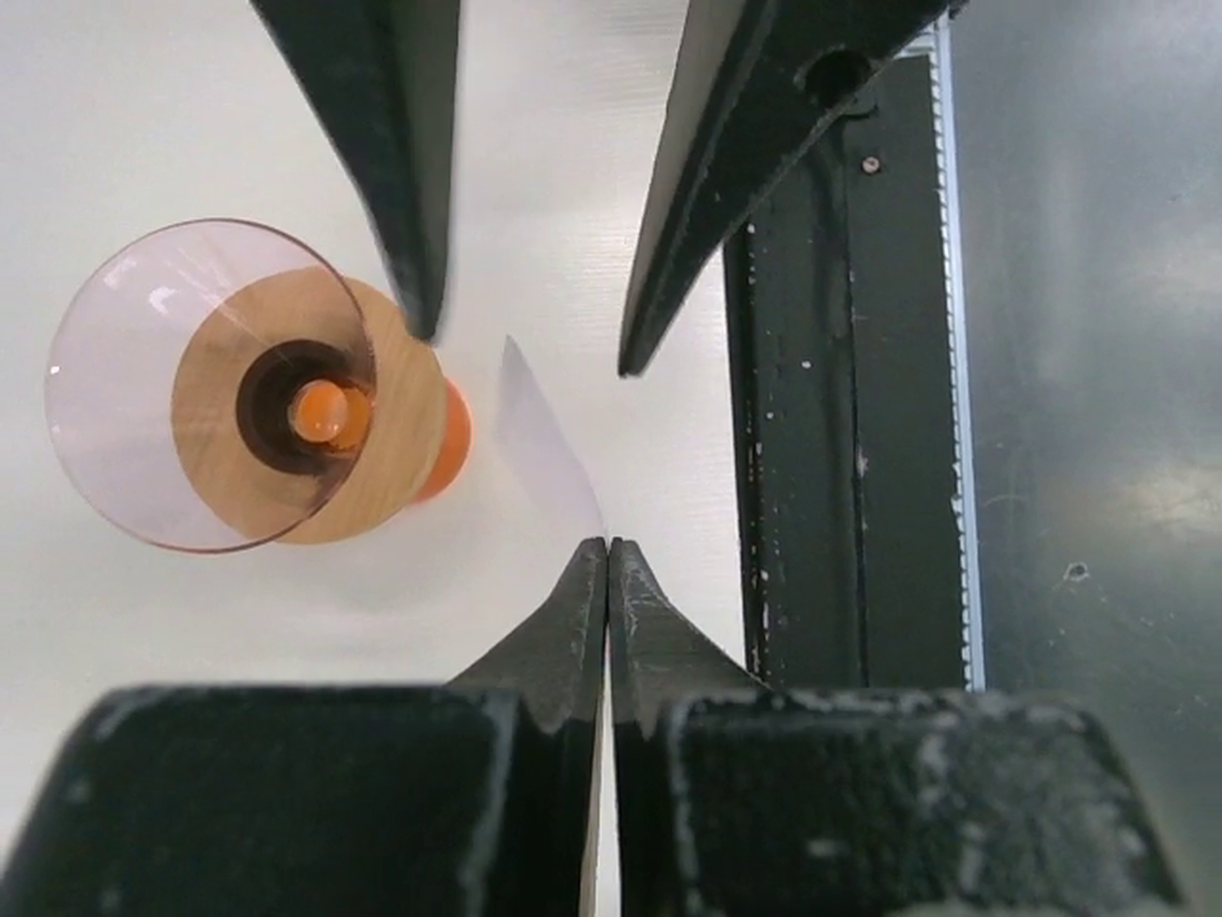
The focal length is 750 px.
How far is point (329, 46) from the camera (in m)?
0.09
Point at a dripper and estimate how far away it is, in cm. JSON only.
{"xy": [130, 383], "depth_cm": 28.8}
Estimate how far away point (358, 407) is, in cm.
34.1
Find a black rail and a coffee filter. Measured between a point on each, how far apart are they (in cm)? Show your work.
Black rail: pixel (827, 383), depth ≈ 45.2 cm
Coffee filter: pixel (547, 442), depth ≈ 45.9 cm
Gap across the image ≈ 17.4 cm
Depth gap = 45.9 − 45.2 = 0.7 cm
Total distance = √(gap across the image² + depth gap²) = √(17.4² + 0.7²) = 17.4 cm
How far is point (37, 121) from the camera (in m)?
0.48
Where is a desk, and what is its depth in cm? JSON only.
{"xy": [575, 113], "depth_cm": 46.8}
